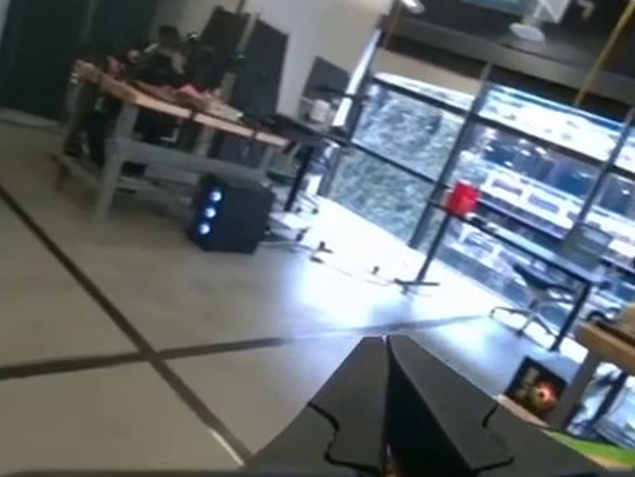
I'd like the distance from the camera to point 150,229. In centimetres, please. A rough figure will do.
372
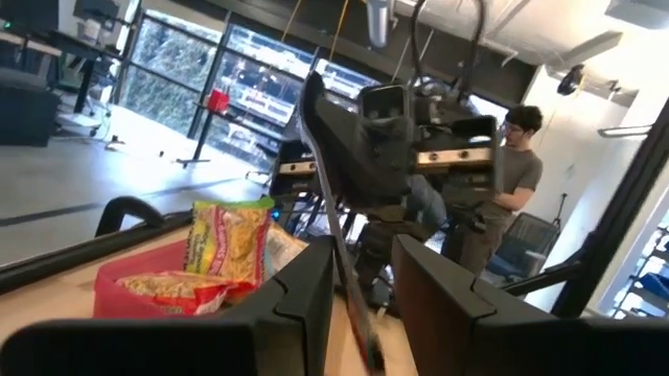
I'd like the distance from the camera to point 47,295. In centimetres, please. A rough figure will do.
36
